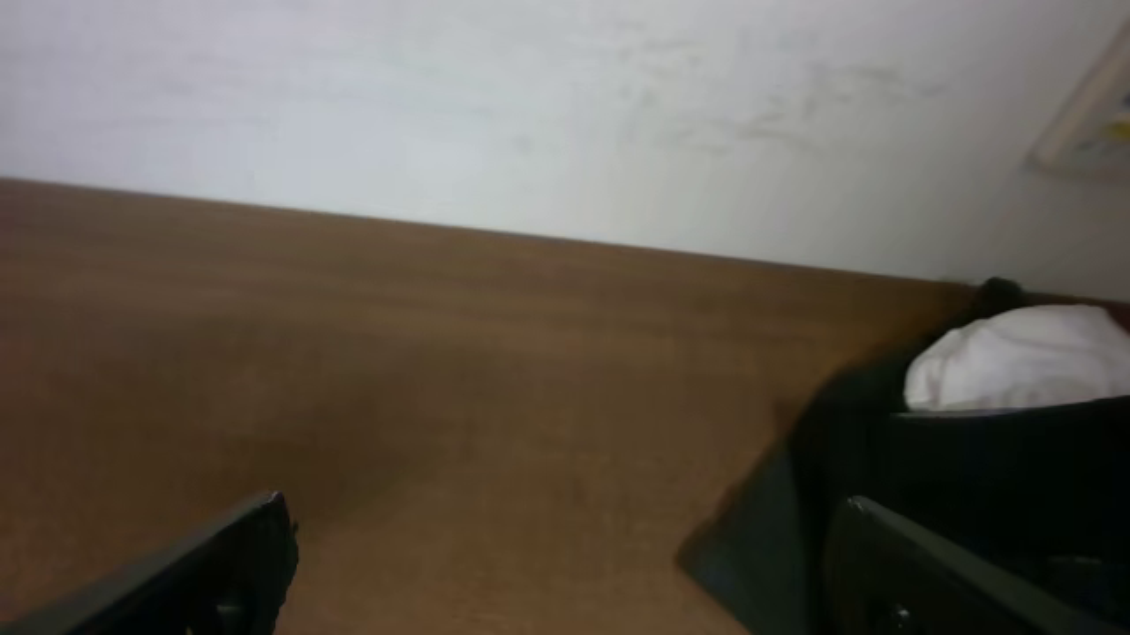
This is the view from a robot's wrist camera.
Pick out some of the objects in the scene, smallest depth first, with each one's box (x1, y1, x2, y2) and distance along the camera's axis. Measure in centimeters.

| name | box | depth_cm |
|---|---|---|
| black bag | [682, 279, 1130, 635] | 37.4 |
| white cloth | [904, 305, 1130, 411] | 43.6 |

